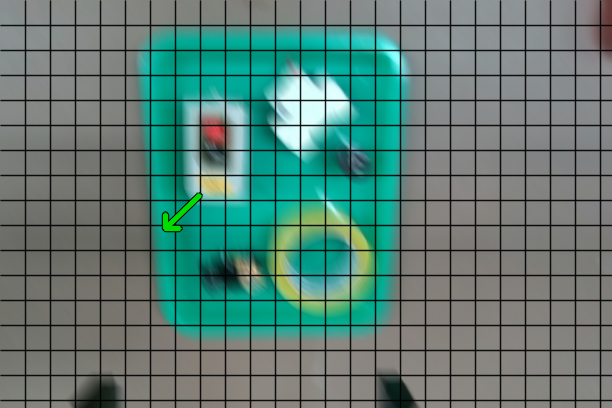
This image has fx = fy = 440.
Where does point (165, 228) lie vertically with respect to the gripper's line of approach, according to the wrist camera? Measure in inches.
up 1.0
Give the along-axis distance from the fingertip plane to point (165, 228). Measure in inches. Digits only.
12.6
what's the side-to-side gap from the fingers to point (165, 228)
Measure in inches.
left 4.5
